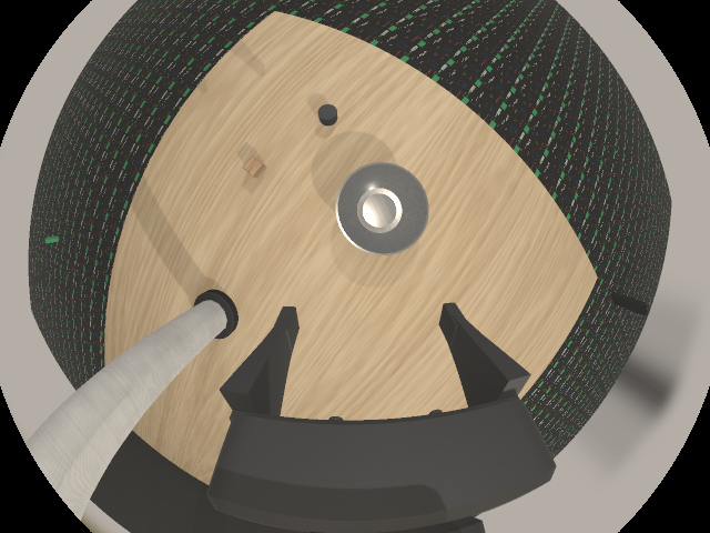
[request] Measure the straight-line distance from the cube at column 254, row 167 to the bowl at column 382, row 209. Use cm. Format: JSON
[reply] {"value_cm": 20.8}
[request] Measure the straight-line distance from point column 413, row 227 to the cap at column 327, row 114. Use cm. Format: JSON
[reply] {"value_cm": 21.7}
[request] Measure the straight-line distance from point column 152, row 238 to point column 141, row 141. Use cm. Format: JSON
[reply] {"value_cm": 150.5}
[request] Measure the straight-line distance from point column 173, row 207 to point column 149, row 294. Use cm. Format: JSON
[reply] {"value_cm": 20.1}
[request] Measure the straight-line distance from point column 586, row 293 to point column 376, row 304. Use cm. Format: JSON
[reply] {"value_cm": 58.3}
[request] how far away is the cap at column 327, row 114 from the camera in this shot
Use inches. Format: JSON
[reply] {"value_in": 11.9}
